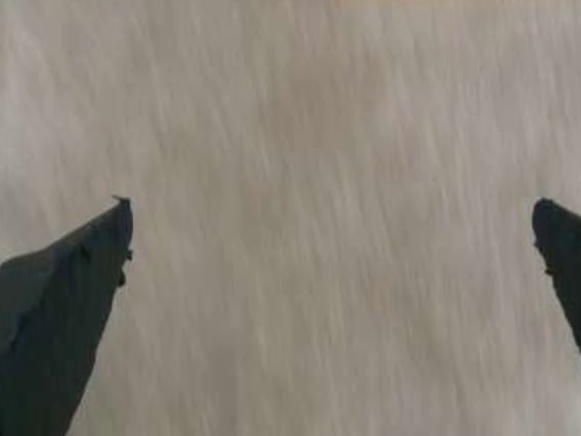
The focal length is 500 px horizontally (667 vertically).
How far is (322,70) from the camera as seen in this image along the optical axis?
43.9 cm

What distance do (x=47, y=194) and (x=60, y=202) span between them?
0.013m

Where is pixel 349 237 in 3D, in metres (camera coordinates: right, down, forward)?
(0.045, 0.011, 0.374)

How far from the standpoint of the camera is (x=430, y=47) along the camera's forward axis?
17.93 inches

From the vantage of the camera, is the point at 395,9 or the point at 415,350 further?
the point at 395,9

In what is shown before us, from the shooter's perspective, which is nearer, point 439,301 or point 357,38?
point 439,301

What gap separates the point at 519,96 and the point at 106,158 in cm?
35.7

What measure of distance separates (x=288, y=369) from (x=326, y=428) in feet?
0.125

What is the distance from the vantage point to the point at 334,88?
0.431 m

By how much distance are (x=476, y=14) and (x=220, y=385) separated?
355 mm

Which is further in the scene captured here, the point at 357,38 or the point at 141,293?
the point at 357,38

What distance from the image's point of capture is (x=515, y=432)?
321mm

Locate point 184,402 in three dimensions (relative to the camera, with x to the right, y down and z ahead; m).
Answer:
(-0.069, 0.091, 0.322)

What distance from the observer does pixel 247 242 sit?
0.369m

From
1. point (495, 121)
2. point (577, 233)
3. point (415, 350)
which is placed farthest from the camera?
point (495, 121)

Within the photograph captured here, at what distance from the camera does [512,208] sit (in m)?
0.389

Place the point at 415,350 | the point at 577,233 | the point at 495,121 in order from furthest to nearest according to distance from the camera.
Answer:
1. the point at 495,121
2. the point at 415,350
3. the point at 577,233

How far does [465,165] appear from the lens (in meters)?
0.405

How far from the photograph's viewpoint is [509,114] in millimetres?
429

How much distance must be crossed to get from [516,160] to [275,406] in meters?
0.251

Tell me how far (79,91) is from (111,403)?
0.207 meters

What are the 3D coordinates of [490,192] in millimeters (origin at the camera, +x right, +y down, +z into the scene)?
(161, -15, 395)

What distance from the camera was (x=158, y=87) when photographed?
1.392 feet
